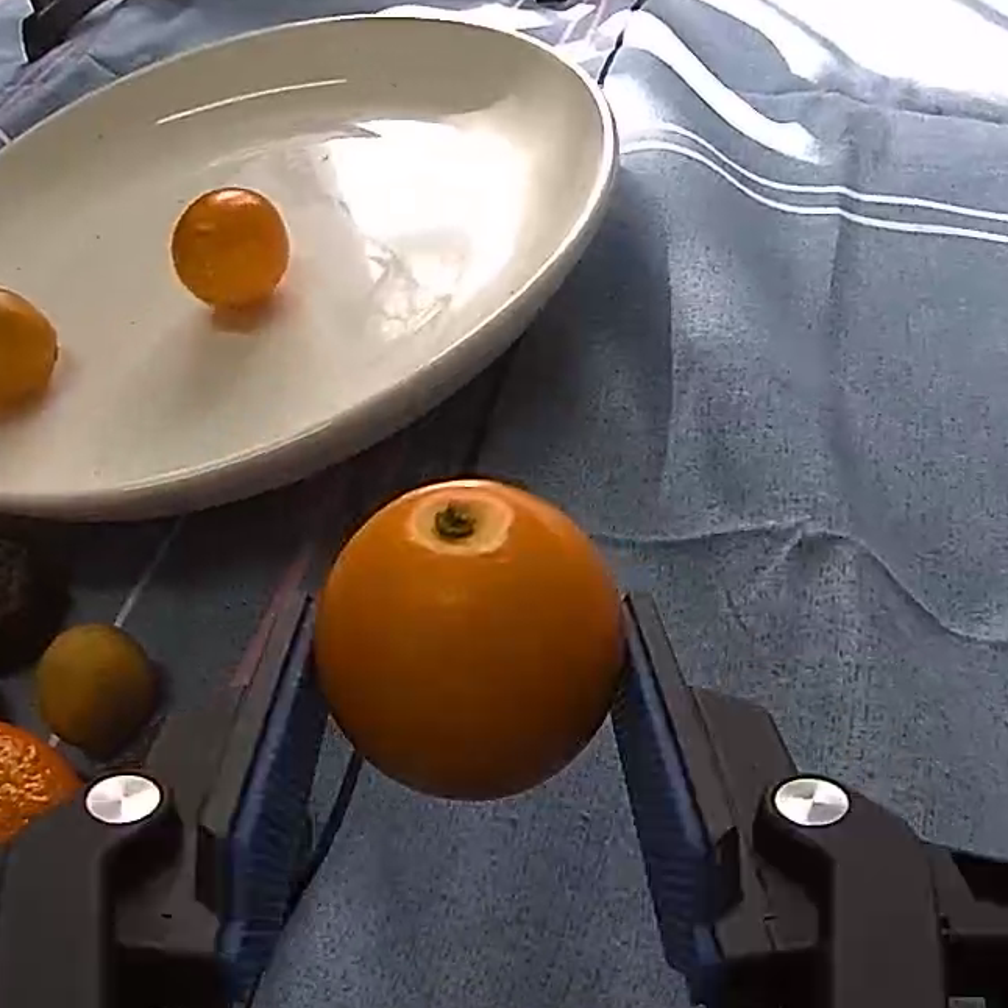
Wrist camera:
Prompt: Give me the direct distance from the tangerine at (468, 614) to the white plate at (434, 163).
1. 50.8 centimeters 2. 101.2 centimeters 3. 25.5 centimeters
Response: 3.

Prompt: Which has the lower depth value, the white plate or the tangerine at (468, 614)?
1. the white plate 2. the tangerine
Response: 2.

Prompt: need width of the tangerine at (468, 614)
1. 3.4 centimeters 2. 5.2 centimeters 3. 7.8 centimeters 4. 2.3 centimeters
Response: 1.

